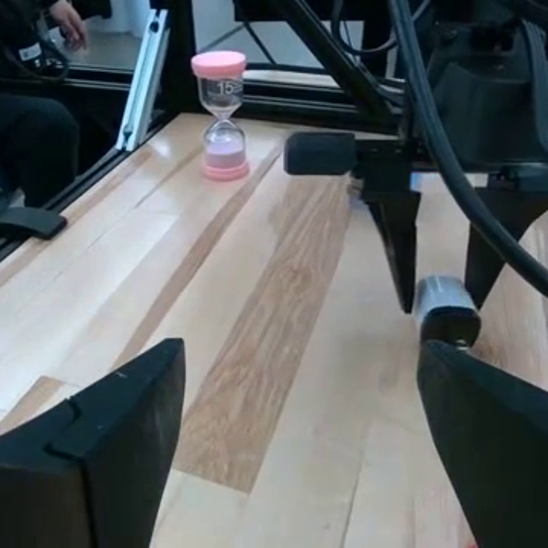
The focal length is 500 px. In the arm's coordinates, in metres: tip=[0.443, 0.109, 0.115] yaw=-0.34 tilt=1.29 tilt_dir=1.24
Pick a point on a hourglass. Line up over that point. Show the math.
Hourglass: pixel (216, 66)
Where the gripper would land: below the image
Gap right in the image ≈ -0.043 m
Gap up in the image ≈ 0.335 m
Image right, in the arm's axes = (cos(yaw), sin(yaw)) = (cos(-0.34), sin(-0.34)) = (0.943, -0.333)
Image up, in the arm's axes = (-sin(yaw), cos(yaw)) = (0.333, 0.943)
Move = gap right × image right + gap up × image up = -0.043 × (0.943, -0.333) + 0.335 × (0.333, 0.943) = (0.071, 0.330) m
Target = tip + move = (0.443, 0.109) + (0.071, 0.330) = (0.514, 0.439) m
Length of the move = √(0.071² + 0.330²) = 0.338 m
Lined up before moving (within 0.02 m)? 0.338 ≥ 0.02, so no
